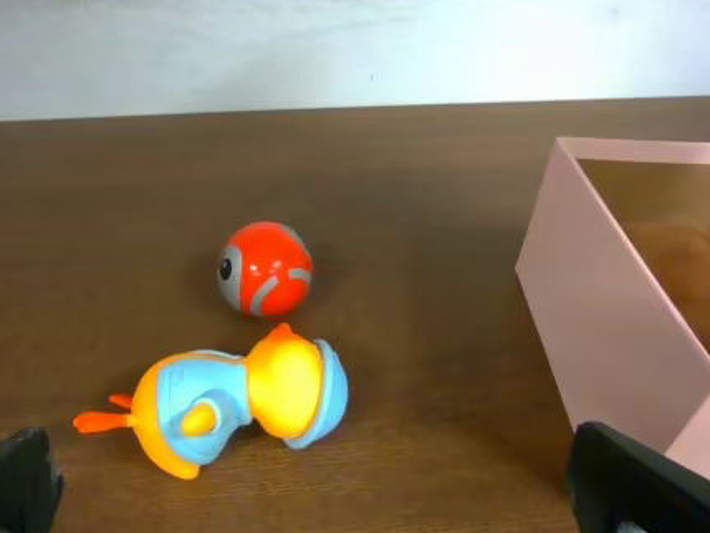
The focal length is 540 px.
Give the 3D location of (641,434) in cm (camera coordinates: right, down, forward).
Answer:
(11.7, 6.9, 22.8)

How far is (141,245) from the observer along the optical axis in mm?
390

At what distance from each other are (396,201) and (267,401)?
25.4 centimetres

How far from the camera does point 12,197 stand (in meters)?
0.431

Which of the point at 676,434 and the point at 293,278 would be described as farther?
the point at 293,278

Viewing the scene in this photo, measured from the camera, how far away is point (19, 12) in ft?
1.623

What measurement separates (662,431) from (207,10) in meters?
0.521

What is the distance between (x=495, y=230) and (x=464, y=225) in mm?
24

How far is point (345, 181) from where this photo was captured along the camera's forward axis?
48.1 centimetres

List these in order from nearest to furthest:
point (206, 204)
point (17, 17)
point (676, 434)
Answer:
1. point (676, 434)
2. point (206, 204)
3. point (17, 17)

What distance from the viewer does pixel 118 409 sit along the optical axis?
280 mm

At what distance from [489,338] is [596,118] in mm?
395

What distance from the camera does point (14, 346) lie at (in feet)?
1.007

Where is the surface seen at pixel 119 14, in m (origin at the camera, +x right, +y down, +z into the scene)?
(-0.233, -0.250, 0.513)

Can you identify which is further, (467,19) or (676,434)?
(467,19)

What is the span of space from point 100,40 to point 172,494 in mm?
468

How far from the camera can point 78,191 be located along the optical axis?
445mm

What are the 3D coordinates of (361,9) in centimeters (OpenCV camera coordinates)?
(0.6, -26.6, 55.4)

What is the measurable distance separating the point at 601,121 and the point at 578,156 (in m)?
0.326

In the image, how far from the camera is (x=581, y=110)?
0.637 meters

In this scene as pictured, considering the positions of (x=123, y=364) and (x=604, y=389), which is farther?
(x=123, y=364)

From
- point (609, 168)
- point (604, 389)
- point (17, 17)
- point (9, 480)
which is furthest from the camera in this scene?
point (17, 17)

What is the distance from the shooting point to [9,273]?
0.358m
